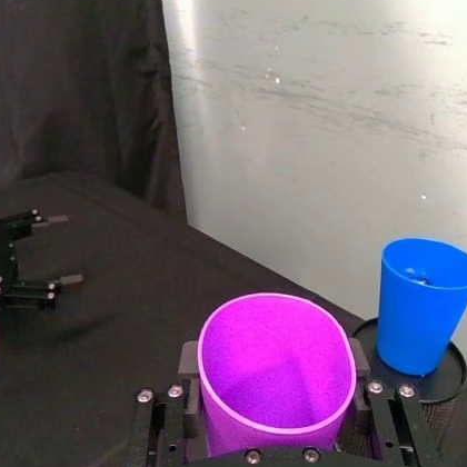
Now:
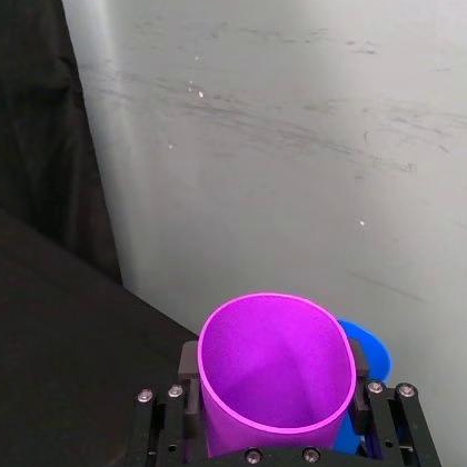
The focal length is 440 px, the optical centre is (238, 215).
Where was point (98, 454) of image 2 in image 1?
hidden
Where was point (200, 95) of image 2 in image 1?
[277, 81]
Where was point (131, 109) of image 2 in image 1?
[208, 94]
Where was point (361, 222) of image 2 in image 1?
[423, 196]
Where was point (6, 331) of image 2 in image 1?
[126, 266]
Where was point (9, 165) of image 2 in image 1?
[103, 138]
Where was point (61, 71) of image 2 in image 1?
[154, 57]
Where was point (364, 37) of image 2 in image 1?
[437, 29]
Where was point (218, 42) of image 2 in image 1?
[298, 34]
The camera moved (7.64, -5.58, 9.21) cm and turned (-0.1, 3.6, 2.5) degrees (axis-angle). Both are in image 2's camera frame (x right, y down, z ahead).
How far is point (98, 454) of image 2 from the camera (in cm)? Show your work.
In image 1: hidden, so can't triangulate
Depth by eye ≈ 36.0 cm
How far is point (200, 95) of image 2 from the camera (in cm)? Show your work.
In image 1: (277, 81)
Lens distortion: small
With the camera's turn undone = (277, 81) rotated by (0.1, -3.6, -2.5) degrees = (243, 80)
Disparity in x = 243 − 200 = 43 px
Pixels from centre = 243 − 238 = 5 px
Depth = (focal length × move right − pixels from centre × move ahead) / disparity = (440 × 7.64 − 5 × 9.21) / 43 = (3361.6 − 46.05) / 43 = 3315.55 / 43 = 77.1 cm
